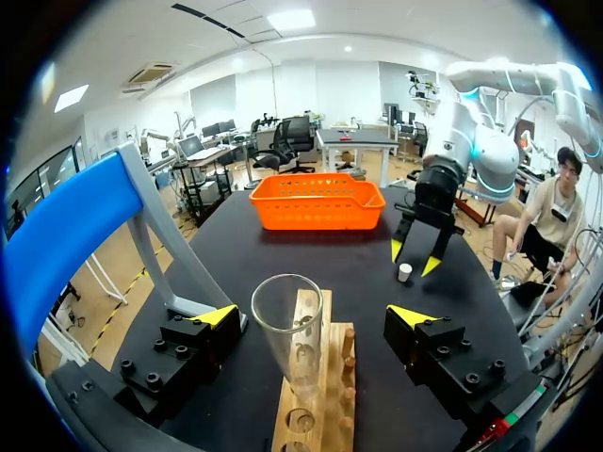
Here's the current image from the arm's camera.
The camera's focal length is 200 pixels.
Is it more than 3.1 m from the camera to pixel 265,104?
yep
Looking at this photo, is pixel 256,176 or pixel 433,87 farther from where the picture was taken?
Pixel 256,176 is further away.
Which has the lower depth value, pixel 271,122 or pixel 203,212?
Pixel 203,212.
